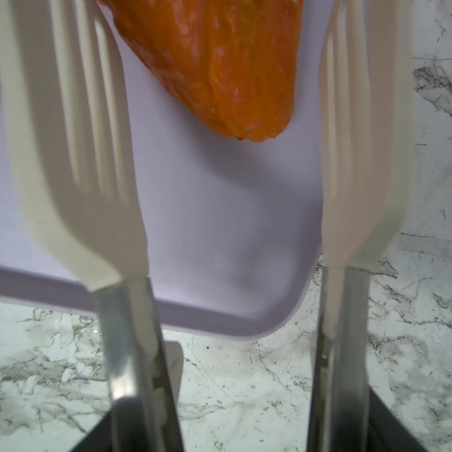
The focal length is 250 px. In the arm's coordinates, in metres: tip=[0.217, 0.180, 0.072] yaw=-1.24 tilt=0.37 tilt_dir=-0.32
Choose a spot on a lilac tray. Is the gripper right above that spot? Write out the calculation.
Lilac tray: at (230, 196)
Where the gripper would land: (226, 291)
Error right in the picture ≈ 0.003 m
Error up in the picture ≈ 0.052 m
Picture right, in the arm's axes = (cos(yaw), sin(yaw)) = (cos(-1.24), sin(-1.24)) = (0.325, -0.946)
Picture up, in the arm's axes = (-sin(yaw), cos(yaw)) = (0.946, 0.325)
Move = error right × picture right + error up × picture up = 0.003 × (0.325, -0.946) + 0.052 × (0.946, 0.325) = (0.050, 0.014) m
Goal = tip + move = (0.217, 0.180) + (0.050, 0.014) = (0.267, 0.194) m
Distance to move = √(0.050² + 0.014²) = 0.052 m
Lined up (within 0.02 m)? 0.052 ≥ 0.02, so no
